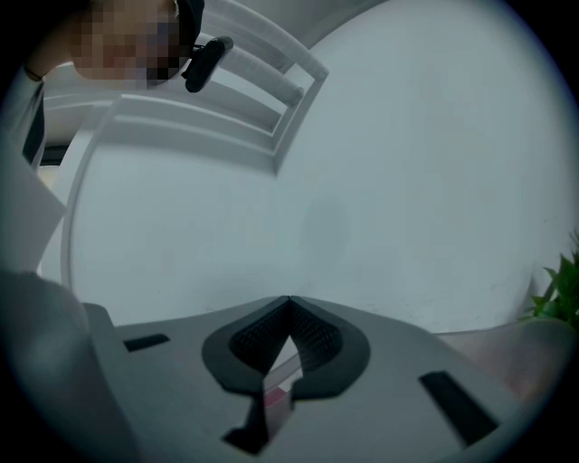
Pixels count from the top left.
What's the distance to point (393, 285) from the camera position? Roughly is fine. 0.33 m
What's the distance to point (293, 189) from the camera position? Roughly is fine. 0.64 m
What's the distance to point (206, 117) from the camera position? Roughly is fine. 0.52 m
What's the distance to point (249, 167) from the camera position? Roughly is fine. 0.65 m
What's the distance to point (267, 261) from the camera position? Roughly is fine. 0.63 m
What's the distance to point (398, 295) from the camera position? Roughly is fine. 0.31 m
